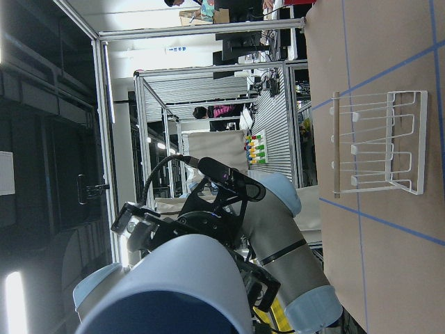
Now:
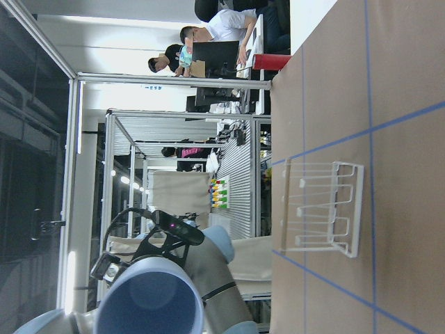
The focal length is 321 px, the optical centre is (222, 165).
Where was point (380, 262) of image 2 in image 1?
out of view
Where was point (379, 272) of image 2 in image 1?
out of view
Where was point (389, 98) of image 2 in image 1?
out of view
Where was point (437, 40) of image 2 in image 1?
out of view
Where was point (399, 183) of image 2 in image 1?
out of view
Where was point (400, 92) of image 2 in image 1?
out of view
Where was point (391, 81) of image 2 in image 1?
out of view
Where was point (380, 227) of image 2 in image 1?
out of view
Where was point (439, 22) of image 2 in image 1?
out of view
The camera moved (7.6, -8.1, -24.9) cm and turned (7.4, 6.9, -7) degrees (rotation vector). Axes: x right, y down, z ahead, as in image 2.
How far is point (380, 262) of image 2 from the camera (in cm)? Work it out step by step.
Same point in image 1: out of view, so can't triangulate
Estimated depth ≈ 67.9 cm
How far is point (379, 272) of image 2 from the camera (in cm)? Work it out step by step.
Same point in image 1: out of view, so can't triangulate
Estimated depth ≈ 68.0 cm
